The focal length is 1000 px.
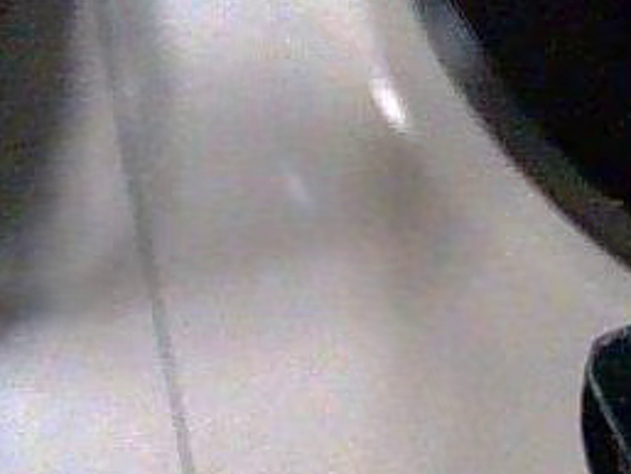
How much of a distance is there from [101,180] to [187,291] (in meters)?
0.095

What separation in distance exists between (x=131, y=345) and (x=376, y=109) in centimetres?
23.2

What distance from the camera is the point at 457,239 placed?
686 mm

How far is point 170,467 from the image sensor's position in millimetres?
631

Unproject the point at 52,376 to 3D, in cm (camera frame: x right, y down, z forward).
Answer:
(-17.2, 9.2, 63.5)

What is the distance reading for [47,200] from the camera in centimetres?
65.9

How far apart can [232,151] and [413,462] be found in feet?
0.783

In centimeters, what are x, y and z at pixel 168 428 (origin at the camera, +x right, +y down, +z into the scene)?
(-9.6, 12.4, 63.7)

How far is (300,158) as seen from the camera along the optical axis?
684 mm

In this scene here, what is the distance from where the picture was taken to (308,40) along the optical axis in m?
0.699

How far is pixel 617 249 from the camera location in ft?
2.224

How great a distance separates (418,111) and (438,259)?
103 millimetres

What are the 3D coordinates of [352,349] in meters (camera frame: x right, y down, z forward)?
(0.023, 0.074, 0.660)

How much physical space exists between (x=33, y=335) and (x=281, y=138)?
21.3cm

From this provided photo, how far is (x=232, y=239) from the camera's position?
66.7 centimetres

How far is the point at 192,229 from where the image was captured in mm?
665

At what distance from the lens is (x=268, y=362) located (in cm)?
65.1

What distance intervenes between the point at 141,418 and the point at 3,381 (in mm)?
93
